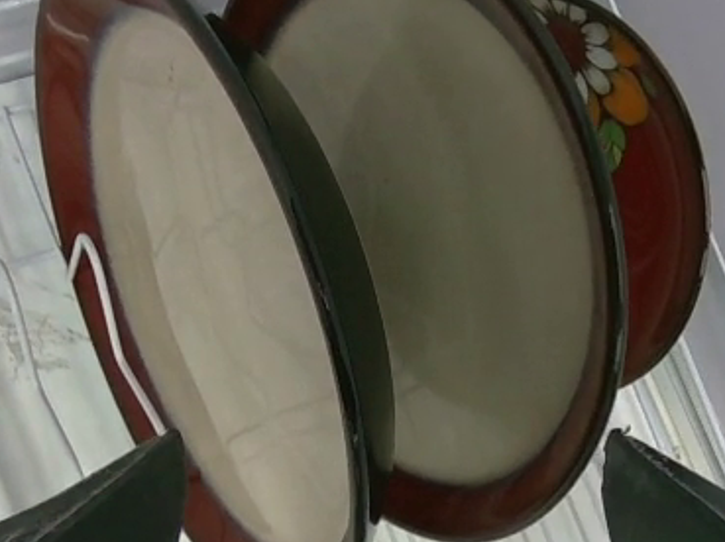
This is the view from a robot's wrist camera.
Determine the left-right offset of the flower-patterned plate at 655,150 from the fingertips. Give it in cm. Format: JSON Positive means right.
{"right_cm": 9.3}
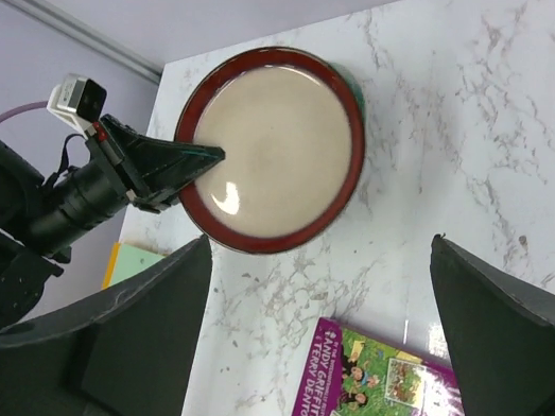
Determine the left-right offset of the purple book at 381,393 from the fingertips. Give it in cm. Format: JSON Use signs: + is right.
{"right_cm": 5.7}
